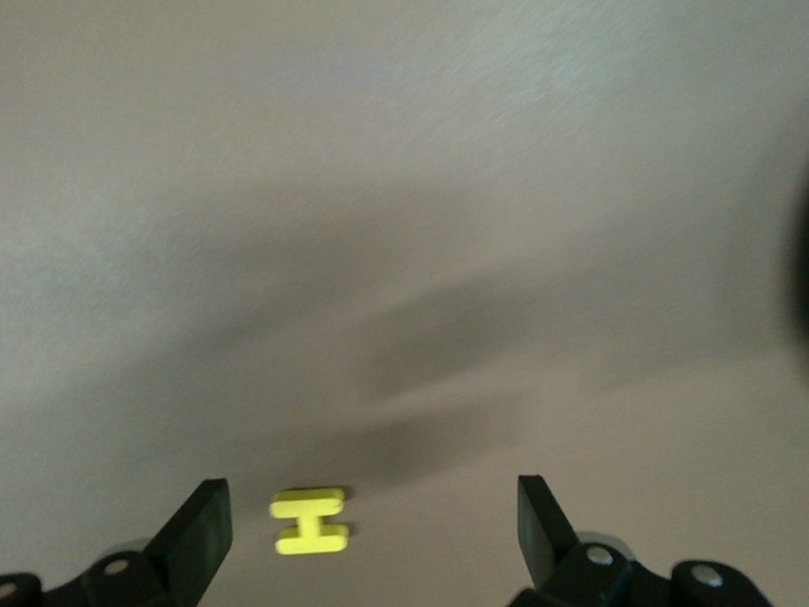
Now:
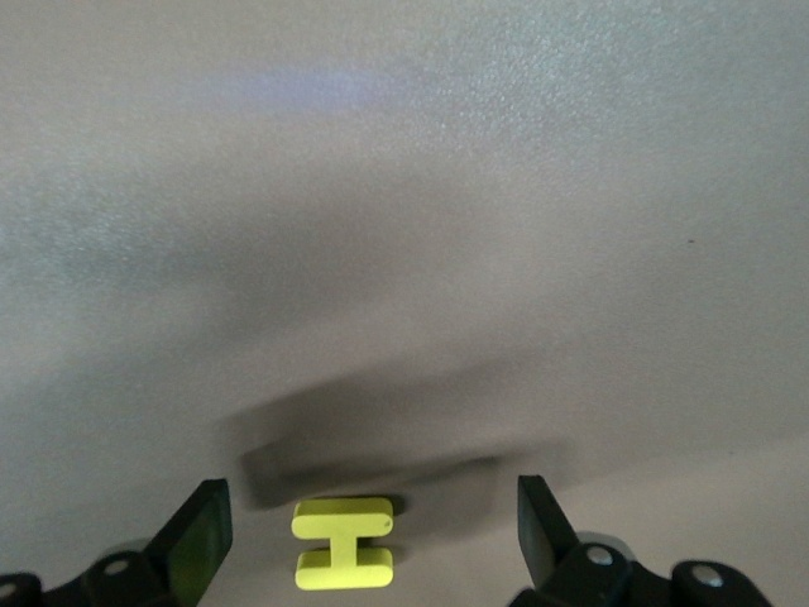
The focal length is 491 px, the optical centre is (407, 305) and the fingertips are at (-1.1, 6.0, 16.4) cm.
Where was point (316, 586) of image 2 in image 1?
[290, 551]
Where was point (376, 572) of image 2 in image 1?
[334, 540]
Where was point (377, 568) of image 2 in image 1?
[335, 538]
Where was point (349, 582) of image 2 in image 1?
[314, 548]
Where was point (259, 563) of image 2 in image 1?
[251, 535]
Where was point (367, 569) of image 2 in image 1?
[327, 539]
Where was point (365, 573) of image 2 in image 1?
[326, 541]
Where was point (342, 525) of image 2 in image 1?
[307, 508]
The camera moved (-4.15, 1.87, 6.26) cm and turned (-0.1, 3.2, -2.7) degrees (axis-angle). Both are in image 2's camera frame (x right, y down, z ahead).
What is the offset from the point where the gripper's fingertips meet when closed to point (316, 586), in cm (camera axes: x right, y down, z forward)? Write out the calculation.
In image 1: (290, 551)
Lens distortion: small
Corrected for the turn = (290, 551) rotated by (0.1, -3.2, 2.7) degrees = (249, 547)
Parallax in x = 249 - 316 = -67 px
Pixels from centre = 249 - 407 = -158 px
Depth = (focal length × move right - pixels from centre × move ahead) / parallax = (491 × (-4.15) - (-158) × 6.26) / (-67) = (-2037.65 - (-989.08)) / (-67) = -1048.57 / (-67) = 15.7 cm
Right of the camera = (x - centre x) × depth / focal length = (316 - 407) × 15.7 / 491 = -2.9 cm
Down from the camera = (y - centre y) × depth / focal length = (586 - 305) × 15.7 / 491 = 9.0 cm
From the fingertips = (right, down, depth) - fingertips = (-2.9, 9.0, 15.7) - (-1.1, 6.0, 16.4) = (-1.8, 3.0, -0.7) cm
Between the fingers? no
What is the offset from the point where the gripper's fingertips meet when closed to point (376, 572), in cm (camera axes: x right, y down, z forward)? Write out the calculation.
In image 1: (334, 540)
Lens distortion: small
Corrected for the turn = (334, 540) rotated by (0.1, -3.2, 2.7) degrees = (295, 537)
Parallax in x = 295 - 376 = -81 px
Pixels from centre = 295 - 407 = -112 px
Depth = (focal length × move right - pixels from centre × move ahead) / parallax = (491 × (-4.15) - (-112) × 6.26) / (-81) = (-2037.65 - (-701.12)) / (-81) = -1336.53 / (-81) = 16.5 cm
Right of the camera = (x - centre x) × depth / focal length = (376 - 407) × 16.5 / 491 = -1.0 cm
Down from the camera = (y - centre y) × depth / focal length = (572 - 305) × 16.5 / 491 = 9.0 cm
From the fingertips = (right, down, depth) - fingertips = (-1.0, 9.0, 16.5) - (-1.1, 6.0, 16.4) = (0.1, 3.0, 0.1) cm
Between the fingers? no
